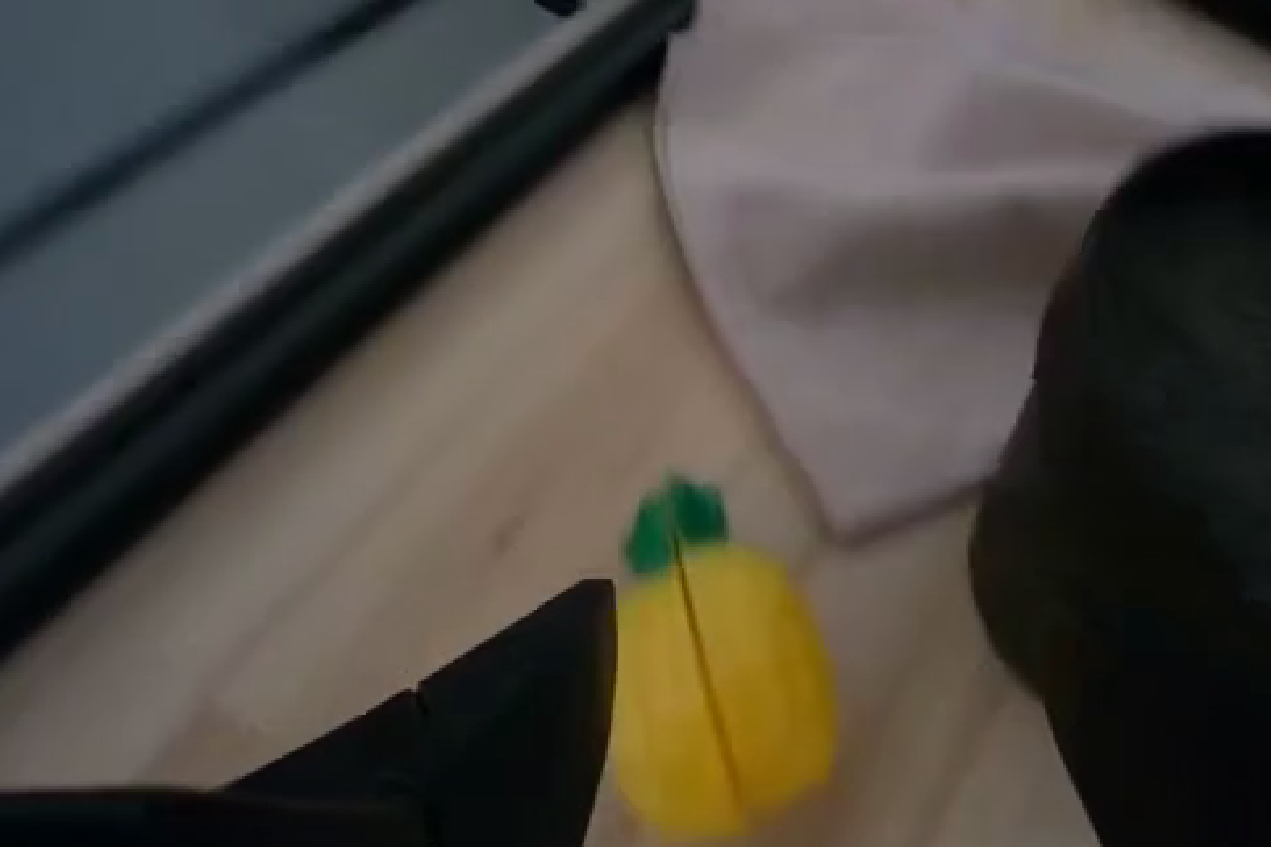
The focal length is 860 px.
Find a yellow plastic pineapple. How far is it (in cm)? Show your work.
Position in the image: (724, 732)
Edges: (718, 837), (734, 546)
Apparent size = √((734 - 718)² + (837 - 546)²) = 291 px
Real size ≈ 5.5 cm
Distance = focal length · real size / apparent size = 860 · 5.5 / 291 = 16.3 cm
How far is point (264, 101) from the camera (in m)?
1.358
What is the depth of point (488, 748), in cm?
6.7
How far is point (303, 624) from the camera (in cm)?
18.7
